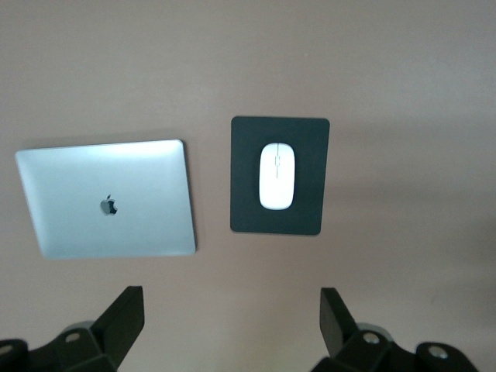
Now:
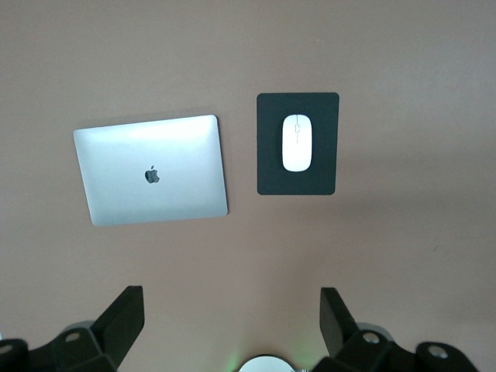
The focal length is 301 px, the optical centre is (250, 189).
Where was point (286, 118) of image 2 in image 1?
[265, 147]
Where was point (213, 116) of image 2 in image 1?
[179, 141]
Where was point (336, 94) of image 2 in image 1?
[326, 121]
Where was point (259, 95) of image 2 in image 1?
[234, 118]
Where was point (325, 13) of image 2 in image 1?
[316, 22]
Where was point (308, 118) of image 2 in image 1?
[290, 148]
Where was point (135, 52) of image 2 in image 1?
[86, 61]
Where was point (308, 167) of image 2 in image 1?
[289, 203]
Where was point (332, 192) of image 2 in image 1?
[317, 233]
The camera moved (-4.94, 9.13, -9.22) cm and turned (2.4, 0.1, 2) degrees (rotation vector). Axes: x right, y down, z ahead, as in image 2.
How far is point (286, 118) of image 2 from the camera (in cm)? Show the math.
In image 1: (265, 147)
Lens distortion: small
With the camera's turn undone = (265, 147) rotated by (-2.4, -0.1, -2) degrees = (263, 159)
Shift in y = 159 - 118 = 41 px
Pixels from centre = 159 - 189 = -30 px
Depth = (focal length × move down - pixels from centre × move ahead) / shift = (301 × 9.13 - (-30) × (-9.22)) / 41 = (2748.13 - 276.6) / 41 = 2471.53 / 41 = 60.3 cm
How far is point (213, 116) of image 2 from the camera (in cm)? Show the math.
In image 1: (179, 141)
Lens distortion: small
With the camera's turn undone = (179, 141) rotated by (-2.4, -0.1, -2) degrees = (177, 156)
Shift in y = 156 - 116 = 40 px
Pixels from centre = 156 - 189 = -33 px
Depth = (focal length × move down - pixels from centre × move ahead) / shift = (301 × 9.13 - (-33) × (-9.22)) / 40 = (2748.13 - 304.26) / 40 = 2443.87 / 40 = 61.1 cm
